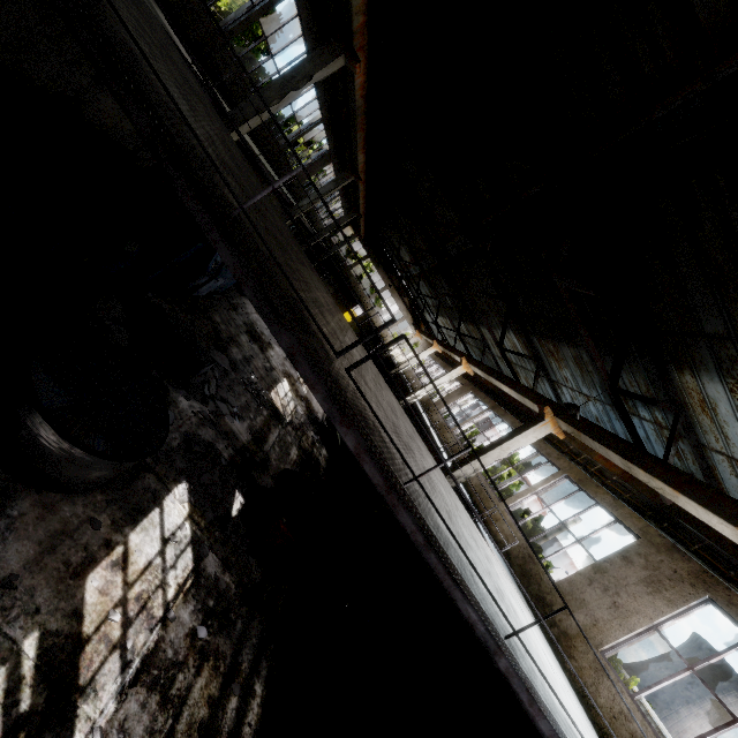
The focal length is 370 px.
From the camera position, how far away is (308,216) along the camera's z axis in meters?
32.8

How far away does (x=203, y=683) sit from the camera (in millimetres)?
5055

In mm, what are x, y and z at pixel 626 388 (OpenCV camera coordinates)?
(7246, 535, 10375)

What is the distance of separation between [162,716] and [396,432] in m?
4.34

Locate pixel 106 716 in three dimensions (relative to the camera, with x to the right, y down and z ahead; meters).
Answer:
(-2.77, 3.67, 3.90)

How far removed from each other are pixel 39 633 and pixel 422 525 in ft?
13.5

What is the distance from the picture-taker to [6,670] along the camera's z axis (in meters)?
3.42

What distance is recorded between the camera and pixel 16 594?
3783 millimetres

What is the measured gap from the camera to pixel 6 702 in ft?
10.8

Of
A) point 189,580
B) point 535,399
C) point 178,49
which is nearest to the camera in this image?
point 189,580

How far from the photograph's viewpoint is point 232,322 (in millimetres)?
13703

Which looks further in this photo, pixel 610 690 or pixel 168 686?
pixel 610 690

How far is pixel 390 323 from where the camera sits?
287cm

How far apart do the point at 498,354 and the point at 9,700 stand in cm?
2131

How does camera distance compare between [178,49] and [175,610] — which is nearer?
[175,610]

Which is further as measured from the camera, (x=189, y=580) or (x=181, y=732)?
(x=189, y=580)

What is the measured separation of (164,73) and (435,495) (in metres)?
5.64

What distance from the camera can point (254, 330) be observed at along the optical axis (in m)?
15.5

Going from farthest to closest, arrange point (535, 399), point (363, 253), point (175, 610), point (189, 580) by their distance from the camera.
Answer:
point (363, 253)
point (535, 399)
point (189, 580)
point (175, 610)

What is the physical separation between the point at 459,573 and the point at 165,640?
4.26 m

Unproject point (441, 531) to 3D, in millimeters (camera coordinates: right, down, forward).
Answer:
(706, 1588, 3617)

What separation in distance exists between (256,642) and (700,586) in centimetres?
955

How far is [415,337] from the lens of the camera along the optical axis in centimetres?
4028
